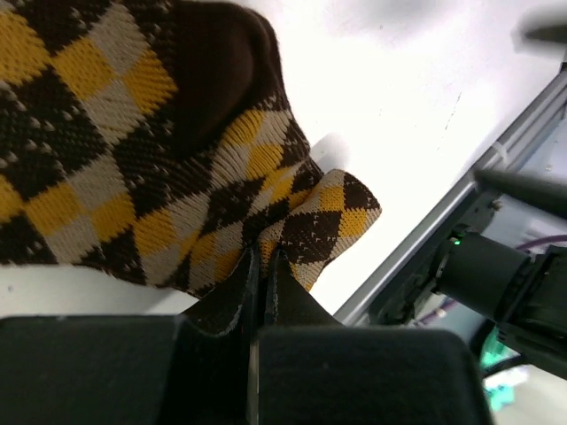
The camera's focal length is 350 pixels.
The distance from the camera to pixel (498, 386) is 571 millimeters.
In the comparison between the bunched diamond-patterned sock near (133, 159) and pixel (491, 96), the closer to the camera is the bunched diamond-patterned sock near (133, 159).
In this image, the depth of pixel (279, 276) is roughly 108 millimeters.
Of pixel (268, 141) and pixel (527, 19), the one nearer the lens is pixel (268, 141).
Pixel (330, 150) sits 175 millimeters from the camera.
From the viewpoint of this photo, pixel (396, 42) is 177 millimeters away.
Pixel (396, 42) lies at a distance from the bunched diamond-patterned sock near (133, 159) of about 147 millimeters.
